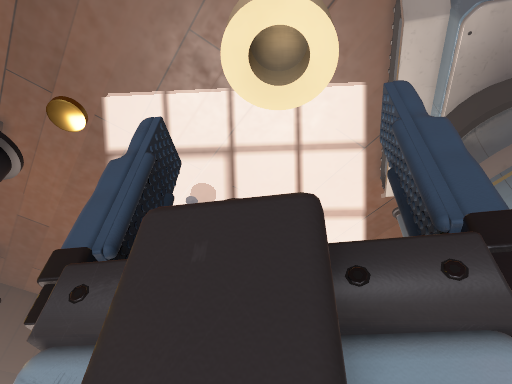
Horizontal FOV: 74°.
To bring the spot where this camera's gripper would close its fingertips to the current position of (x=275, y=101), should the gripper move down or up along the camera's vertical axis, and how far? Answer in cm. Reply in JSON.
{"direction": "up", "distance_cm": 2.8}

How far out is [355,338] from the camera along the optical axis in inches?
2.37

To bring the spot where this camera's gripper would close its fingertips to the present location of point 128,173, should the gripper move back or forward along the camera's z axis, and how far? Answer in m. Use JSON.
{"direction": "back", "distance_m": 0.030}

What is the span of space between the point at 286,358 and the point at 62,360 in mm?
51

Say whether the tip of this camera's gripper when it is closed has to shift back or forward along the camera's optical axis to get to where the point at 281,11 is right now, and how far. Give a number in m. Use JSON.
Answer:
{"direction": "forward", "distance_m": 0.026}

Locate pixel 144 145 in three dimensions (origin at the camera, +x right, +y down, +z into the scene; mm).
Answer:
(-45, -19, 137)

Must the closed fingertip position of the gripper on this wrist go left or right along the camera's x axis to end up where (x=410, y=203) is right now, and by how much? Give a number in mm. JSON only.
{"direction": "right", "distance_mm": 46}

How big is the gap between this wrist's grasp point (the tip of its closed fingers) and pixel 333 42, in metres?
0.074

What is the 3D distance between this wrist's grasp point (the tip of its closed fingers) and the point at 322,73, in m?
0.071

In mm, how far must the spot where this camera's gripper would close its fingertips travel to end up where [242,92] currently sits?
70

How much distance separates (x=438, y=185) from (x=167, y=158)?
0.355ft

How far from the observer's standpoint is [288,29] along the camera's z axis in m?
0.208

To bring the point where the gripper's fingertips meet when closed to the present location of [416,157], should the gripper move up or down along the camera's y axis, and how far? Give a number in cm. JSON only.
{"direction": "down", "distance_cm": 1.9}

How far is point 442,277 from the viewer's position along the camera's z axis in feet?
0.210

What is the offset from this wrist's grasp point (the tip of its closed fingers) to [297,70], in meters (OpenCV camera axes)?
(0.019, -0.047, 0.062)

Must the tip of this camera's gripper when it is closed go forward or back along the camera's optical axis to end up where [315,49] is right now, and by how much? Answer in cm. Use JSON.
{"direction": "forward", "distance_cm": 4.0}

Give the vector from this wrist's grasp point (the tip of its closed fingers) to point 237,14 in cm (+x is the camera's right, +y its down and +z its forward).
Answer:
(-1.7, -6.5, 2.8)

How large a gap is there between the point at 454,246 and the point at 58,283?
0.286ft

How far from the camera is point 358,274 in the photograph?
0.067 meters

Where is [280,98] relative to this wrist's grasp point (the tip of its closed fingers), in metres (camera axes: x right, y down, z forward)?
(0.008, -0.030, 0.062)
